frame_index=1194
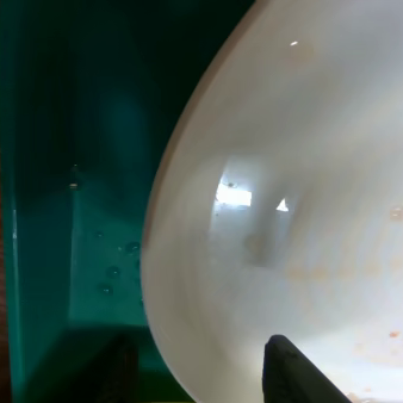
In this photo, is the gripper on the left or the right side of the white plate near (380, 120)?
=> left
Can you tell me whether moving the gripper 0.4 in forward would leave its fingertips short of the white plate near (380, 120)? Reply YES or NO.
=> YES
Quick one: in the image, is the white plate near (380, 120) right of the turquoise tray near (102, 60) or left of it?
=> right
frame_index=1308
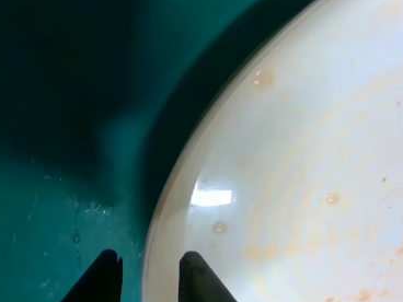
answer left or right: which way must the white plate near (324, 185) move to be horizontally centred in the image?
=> left
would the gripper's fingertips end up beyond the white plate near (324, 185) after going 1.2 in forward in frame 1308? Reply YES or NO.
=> YES
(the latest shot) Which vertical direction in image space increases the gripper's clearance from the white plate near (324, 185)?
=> down
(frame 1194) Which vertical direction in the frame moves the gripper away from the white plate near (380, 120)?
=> down
